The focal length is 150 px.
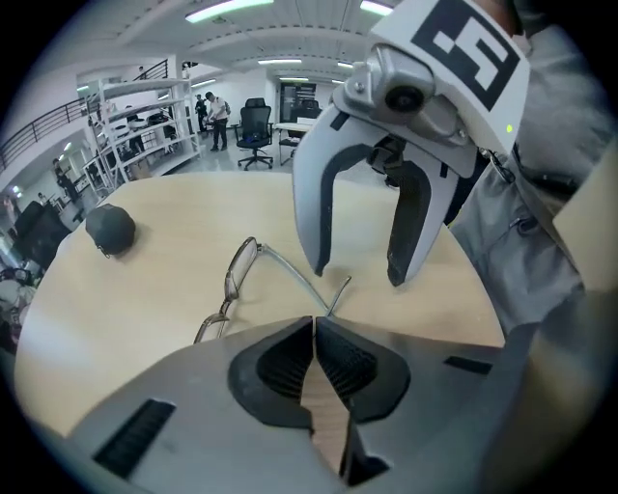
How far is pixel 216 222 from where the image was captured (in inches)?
7.12

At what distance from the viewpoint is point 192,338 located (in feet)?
0.30

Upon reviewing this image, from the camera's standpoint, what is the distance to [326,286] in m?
0.15

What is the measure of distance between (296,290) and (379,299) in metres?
0.09

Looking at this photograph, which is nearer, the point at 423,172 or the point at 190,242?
the point at 423,172

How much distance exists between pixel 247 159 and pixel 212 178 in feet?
8.56

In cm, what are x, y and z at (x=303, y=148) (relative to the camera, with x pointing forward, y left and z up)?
(9.4, 0.7, 7.1)

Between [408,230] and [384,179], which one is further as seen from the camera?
[384,179]

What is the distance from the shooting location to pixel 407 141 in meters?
0.08

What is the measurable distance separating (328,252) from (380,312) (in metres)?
0.09

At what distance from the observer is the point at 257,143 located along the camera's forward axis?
2.01 metres

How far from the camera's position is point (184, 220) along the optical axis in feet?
0.57

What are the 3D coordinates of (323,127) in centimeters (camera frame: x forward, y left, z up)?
(8.9, -0.8, 8.5)

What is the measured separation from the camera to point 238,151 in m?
2.86

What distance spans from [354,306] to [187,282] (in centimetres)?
17.4

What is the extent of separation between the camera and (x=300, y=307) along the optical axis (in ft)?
0.43

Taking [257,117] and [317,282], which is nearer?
[317,282]
